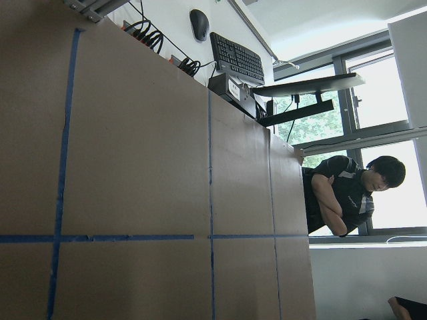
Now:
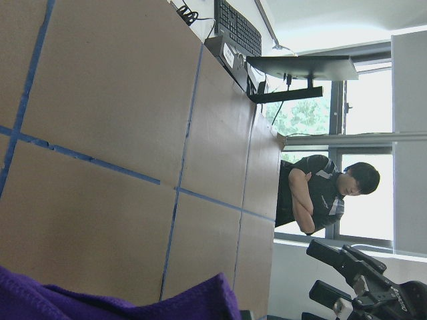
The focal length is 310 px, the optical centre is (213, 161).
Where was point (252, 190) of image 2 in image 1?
[280, 213]
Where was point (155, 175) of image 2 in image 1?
[187, 232]
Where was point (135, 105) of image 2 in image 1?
[158, 170]
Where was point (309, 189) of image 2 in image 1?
[334, 192]
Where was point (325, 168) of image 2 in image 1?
[347, 168]
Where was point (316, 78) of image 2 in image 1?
[324, 92]
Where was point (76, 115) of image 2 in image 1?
[108, 200]
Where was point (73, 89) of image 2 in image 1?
[101, 177]
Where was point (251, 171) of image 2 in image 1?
[276, 194]
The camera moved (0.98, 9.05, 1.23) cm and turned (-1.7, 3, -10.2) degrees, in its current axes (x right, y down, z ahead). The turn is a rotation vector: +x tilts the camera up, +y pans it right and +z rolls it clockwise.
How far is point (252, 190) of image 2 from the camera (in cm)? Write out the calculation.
In image 1: (280, 213)
Lens distortion: small
With the camera's turn undone = (280, 213) rotated by (1.7, -3, 10.2) degrees = (254, 213)
Parallax in y = 213 - 190 = 23 px
Pixels from centre = 213 - 161 = 52 px
Depth = (focal length * move down - pixels from centre * move ahead) / parallax = (310 * 9.05 - 52 * 1.23) / 23 = (2805.5 - 63.96) / 23 = 2741.54 / 23 = 119.2 cm
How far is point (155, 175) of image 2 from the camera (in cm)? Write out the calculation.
In image 1: (187, 232)
Lens distortion: small
With the camera's turn undone = (187, 232) rotated by (1.7, -3, 10.2) degrees = (159, 216)
Parallax in y = 216 - 175 = 41 px
Pixels from centre = 216 - 161 = 55 px
Depth = (focal length * move down - pixels from centre * move ahead) / parallax = (310 * 9.05 - 55 * 1.23) / 41 = (2805.5 - 67.65) / 41 = 2737.85 / 41 = 66.8 cm
